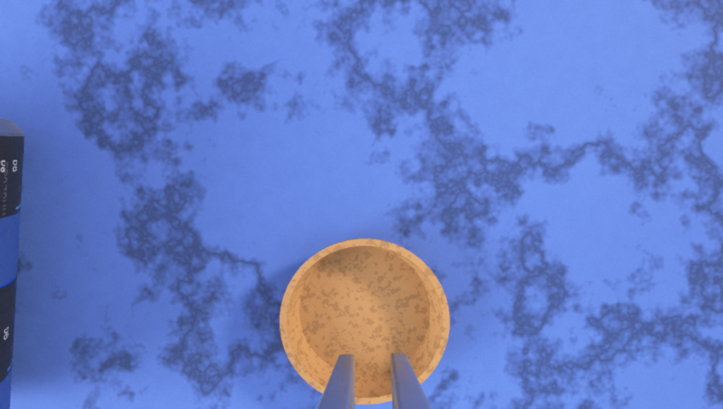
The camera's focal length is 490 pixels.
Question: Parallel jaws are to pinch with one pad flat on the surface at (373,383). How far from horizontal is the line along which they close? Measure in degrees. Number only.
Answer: 17

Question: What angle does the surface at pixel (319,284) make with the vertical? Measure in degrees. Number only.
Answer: 90

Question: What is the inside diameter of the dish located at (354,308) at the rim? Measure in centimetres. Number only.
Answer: 5.5

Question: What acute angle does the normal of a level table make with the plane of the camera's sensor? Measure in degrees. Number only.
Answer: 85

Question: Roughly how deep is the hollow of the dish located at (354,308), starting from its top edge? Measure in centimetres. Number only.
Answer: 1.2

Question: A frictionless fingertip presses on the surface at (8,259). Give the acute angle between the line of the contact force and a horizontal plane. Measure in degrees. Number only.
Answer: 16

